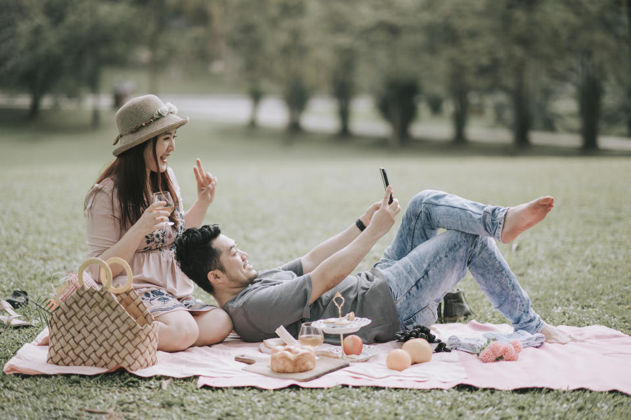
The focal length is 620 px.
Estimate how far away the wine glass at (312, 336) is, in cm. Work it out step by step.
Endpoints: (298, 336), (324, 336)
Real size ≈ 14.4 cm
Size in the image = 324 - 298 = 26 px
Depth = focal length × real size / size in the image = 620 × 14.4 / 26 = 343.4 cm
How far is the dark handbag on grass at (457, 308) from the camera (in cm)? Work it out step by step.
Endpoints: (437, 311), (472, 311)
Real size ≈ 26.8 cm
Size in the image = 472 - 437 = 35 px
Depth = focal length × real size / size in the image = 620 × 26.8 / 35 = 474.7 cm
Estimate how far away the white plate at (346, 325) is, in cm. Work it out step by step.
Endpoints: (312, 323), (371, 321)
Real size ≈ 33.1 cm
Size in the image = √((371 - 312)² + (323 - 321)²) = 59 px
Depth = focal length × real size / size in the image = 620 × 33.1 / 59 = 347.8 cm
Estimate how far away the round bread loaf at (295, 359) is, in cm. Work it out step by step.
Endpoints: (269, 359), (316, 359)
Real size ≈ 25.6 cm
Size in the image = 316 - 269 = 47 px
Depth = focal length × real size / size in the image = 620 × 25.6 / 47 = 337.7 cm
